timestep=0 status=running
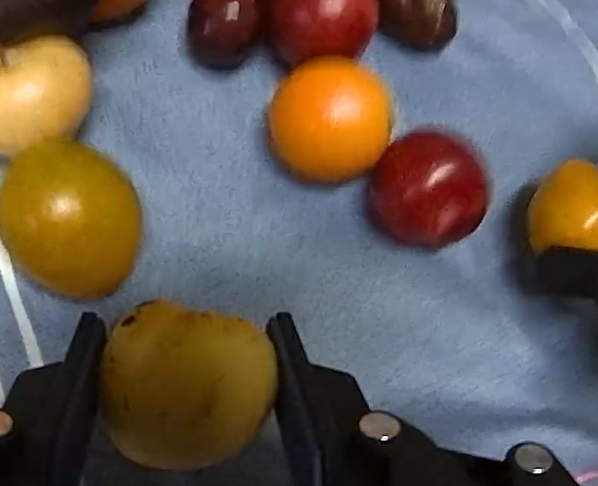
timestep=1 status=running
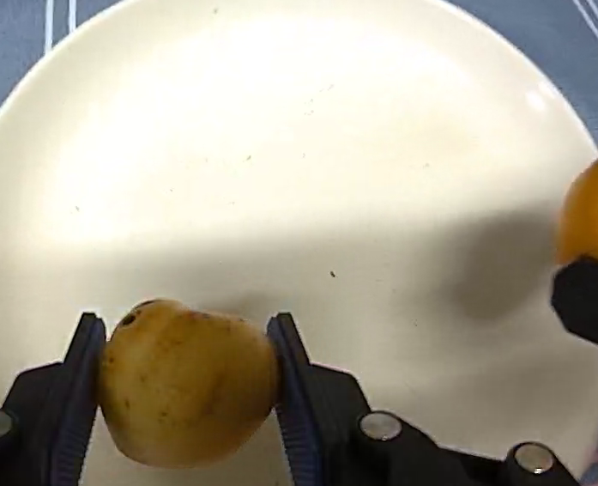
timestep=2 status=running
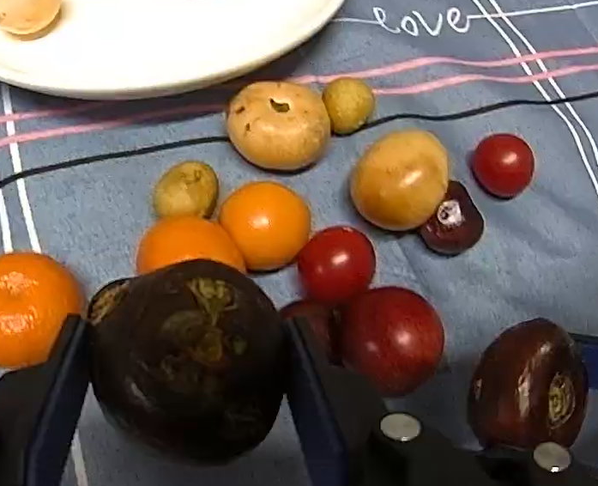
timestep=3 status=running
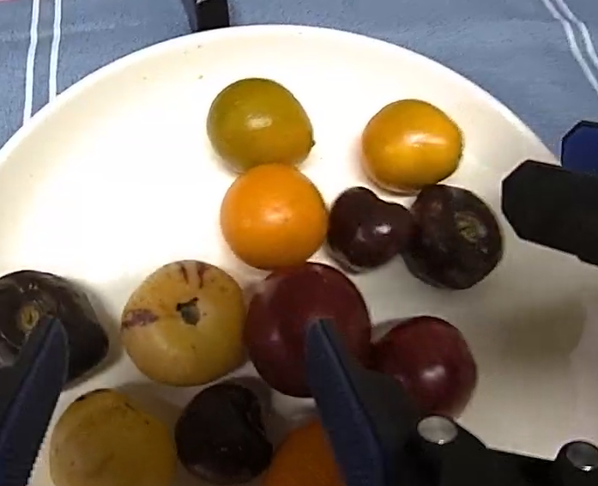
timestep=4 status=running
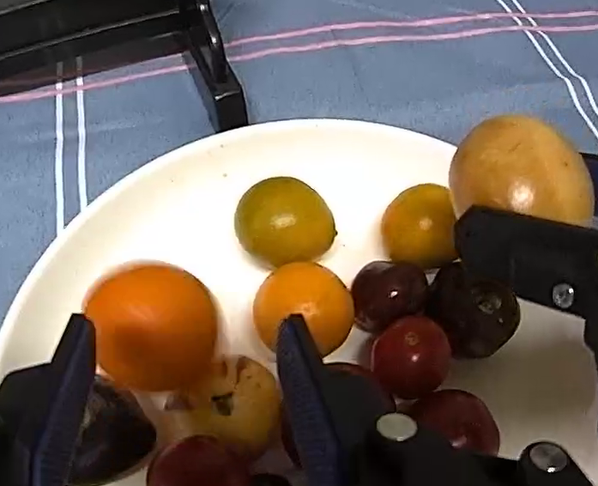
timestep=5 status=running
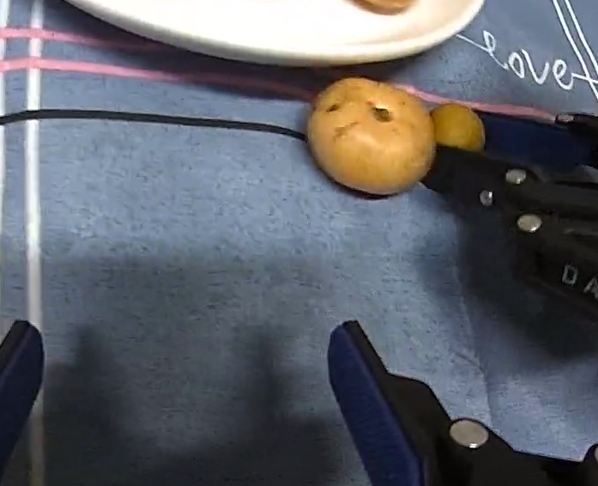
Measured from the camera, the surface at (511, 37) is 25.8 centimeters away.
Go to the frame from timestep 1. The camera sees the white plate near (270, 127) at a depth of 21.4 centimeters.
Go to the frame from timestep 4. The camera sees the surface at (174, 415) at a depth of 17.2 centimeters.
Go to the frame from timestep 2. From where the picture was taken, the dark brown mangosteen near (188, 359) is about 10.2 centimeters away.
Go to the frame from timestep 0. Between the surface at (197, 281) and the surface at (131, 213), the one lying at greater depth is the surface at (197, 281).
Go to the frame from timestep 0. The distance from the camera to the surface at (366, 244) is 17.1 centimeters.
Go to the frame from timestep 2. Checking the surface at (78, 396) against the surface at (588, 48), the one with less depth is the surface at (78, 396).
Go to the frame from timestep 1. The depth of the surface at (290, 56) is 22.3 centimeters.
